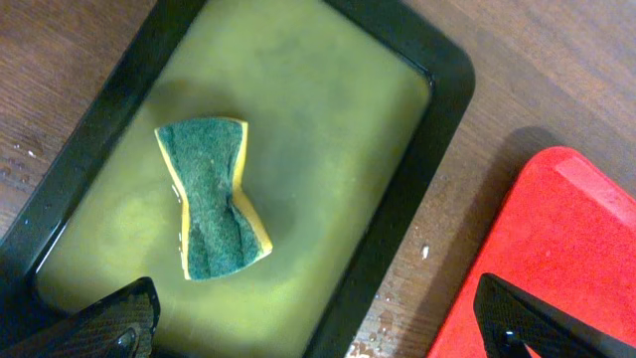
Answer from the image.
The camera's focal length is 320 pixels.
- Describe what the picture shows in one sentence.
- A green sponge-like item with yellow edges lies in a black-rimmed tray with a pale green base, next to a red item on a brown wooden surface, with dark gripper fingers at the bottom.
- Which is the more distant of the dark tray @ (x=407, y=189) and the sponge @ (x=212, y=199)?
- The dark tray.
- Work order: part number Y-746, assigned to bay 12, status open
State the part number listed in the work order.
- Y-746
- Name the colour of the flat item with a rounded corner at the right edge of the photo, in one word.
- Red
- How far back from the lens is the spot at (x=318, y=120)? Roughly is fine.
- 9 inches.
- The spot at (x=318, y=120) from the dark tray @ (x=407, y=189), distance? Roughly is fine.
- 3 inches.
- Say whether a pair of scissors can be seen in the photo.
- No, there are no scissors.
